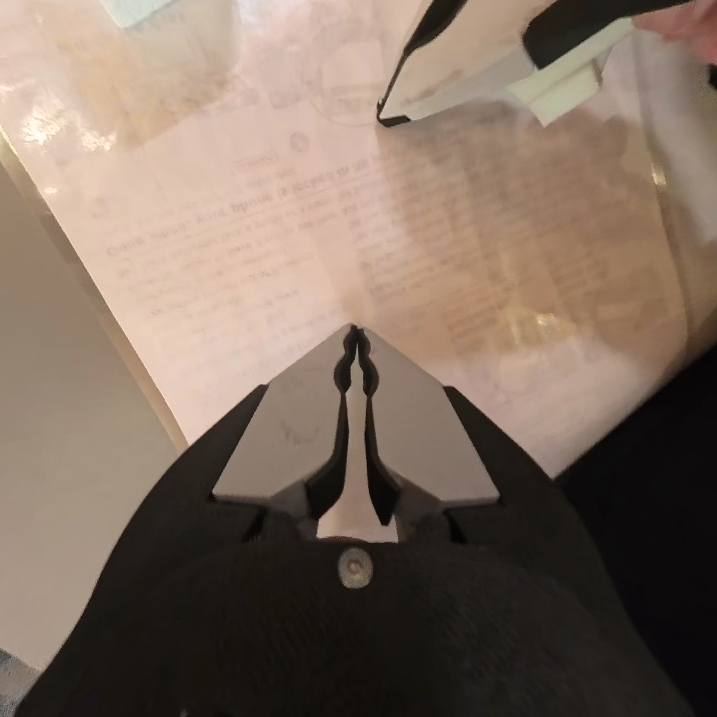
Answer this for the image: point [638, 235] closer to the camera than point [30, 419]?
No.

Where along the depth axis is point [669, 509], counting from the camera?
0.145 metres.

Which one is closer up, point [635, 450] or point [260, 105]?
Point [260, 105].

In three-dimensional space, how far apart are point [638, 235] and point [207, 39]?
0.228 metres.

